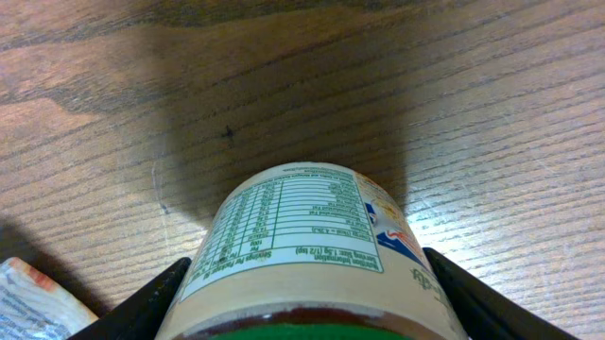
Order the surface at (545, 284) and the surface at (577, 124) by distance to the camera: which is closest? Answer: Going with the surface at (577, 124).
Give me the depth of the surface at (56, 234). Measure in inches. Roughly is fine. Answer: It's 4 inches away.
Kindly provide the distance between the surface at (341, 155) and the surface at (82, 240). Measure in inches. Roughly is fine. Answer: That's roughly 4 inches.
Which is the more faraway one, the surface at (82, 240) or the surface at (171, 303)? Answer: The surface at (82, 240) is more distant.
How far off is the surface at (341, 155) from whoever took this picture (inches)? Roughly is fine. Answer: 4 inches, roughly.
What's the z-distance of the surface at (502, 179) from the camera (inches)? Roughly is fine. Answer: Roughly 4 inches from the viewpoint.
